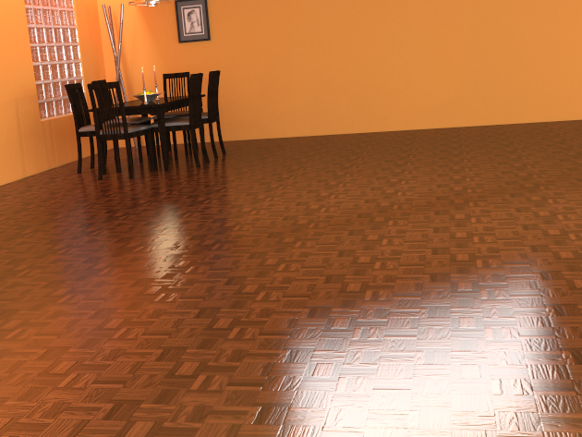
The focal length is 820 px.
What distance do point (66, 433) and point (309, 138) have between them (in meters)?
6.83

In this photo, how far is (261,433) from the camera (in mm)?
2040

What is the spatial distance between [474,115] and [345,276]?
18.5 feet

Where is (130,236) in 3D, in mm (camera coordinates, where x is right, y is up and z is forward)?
(-883, -102, 4475)

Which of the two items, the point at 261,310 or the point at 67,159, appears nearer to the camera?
the point at 261,310

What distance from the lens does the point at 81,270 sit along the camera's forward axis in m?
3.82

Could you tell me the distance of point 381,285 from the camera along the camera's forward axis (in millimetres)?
3236

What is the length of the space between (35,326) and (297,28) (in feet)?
20.6

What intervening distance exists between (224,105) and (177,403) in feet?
23.1

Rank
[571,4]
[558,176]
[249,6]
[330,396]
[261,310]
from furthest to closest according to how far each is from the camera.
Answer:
[249,6] > [571,4] > [558,176] > [261,310] > [330,396]

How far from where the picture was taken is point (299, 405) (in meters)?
2.19

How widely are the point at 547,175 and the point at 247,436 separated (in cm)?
389

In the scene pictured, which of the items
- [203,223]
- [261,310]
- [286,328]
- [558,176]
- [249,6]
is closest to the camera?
[286,328]

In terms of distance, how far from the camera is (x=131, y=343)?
2767 millimetres

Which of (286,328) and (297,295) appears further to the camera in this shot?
(297,295)

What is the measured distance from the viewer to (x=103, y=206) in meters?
5.51

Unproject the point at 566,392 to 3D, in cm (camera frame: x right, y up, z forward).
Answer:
(72, -45, 217)

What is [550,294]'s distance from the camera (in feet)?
9.77

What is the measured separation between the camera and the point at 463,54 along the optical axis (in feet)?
27.9

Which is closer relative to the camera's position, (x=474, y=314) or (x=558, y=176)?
(x=474, y=314)

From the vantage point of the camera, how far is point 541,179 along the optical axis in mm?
5251

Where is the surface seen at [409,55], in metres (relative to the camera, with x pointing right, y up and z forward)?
(1.23, 1.69, 8.59)

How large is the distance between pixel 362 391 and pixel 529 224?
211 cm
